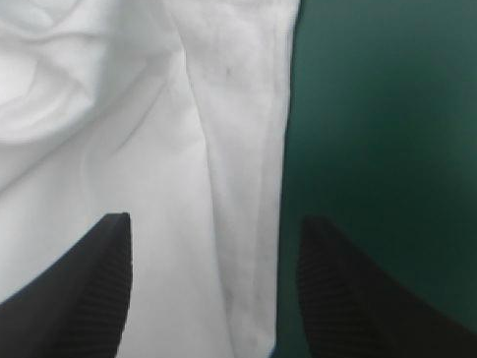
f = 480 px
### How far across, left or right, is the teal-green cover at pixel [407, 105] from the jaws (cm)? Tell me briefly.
5.8 cm right or so.

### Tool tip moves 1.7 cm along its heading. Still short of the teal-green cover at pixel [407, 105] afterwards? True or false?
true

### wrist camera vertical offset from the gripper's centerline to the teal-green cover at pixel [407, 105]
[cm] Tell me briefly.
Should be 2.6 cm up.

